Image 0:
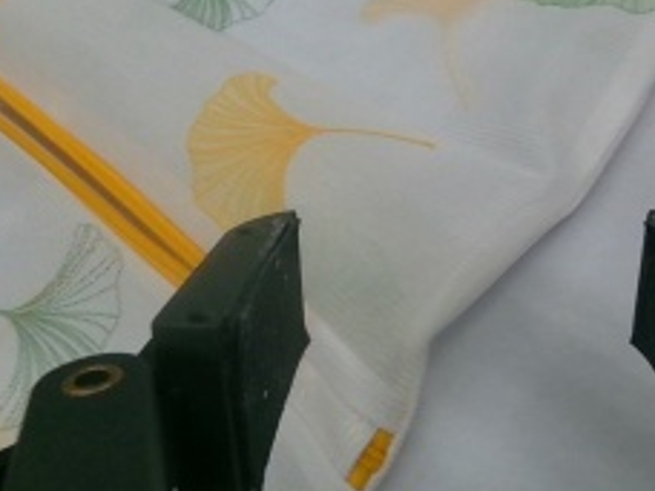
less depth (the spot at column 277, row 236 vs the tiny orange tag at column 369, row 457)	The spot at column 277, row 236
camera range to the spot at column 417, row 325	14.3 cm
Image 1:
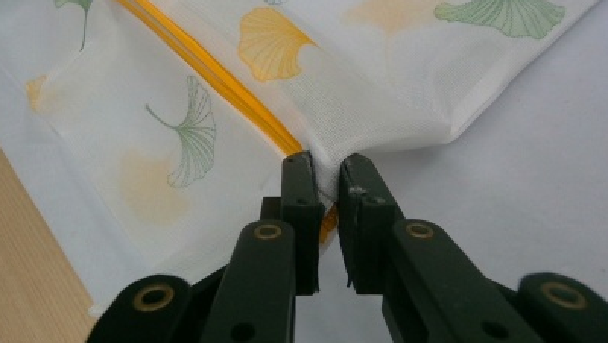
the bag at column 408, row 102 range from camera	14.4 cm
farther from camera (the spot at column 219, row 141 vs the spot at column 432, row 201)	The spot at column 219, row 141
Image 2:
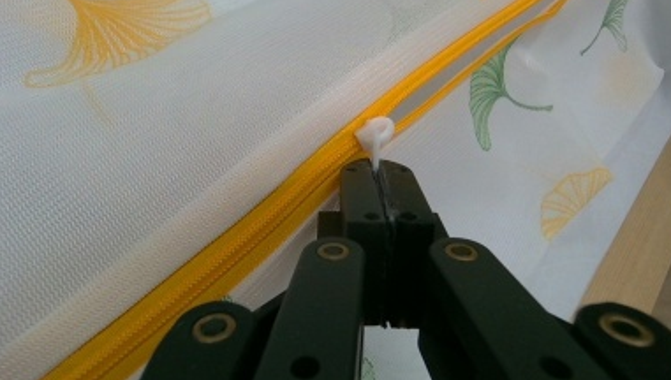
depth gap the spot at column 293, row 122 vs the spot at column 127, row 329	2.9 cm
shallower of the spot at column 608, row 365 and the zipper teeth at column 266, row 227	The spot at column 608, row 365
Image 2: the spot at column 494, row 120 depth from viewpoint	17.0 cm
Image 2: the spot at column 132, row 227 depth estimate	8.8 cm
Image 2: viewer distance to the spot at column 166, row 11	11.9 cm
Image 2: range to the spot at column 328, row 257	7.3 cm
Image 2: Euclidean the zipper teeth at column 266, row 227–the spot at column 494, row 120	11.9 cm
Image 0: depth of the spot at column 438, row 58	17.6 cm
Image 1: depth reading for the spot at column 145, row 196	17.3 cm
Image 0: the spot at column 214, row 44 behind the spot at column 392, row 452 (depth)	6.7 cm
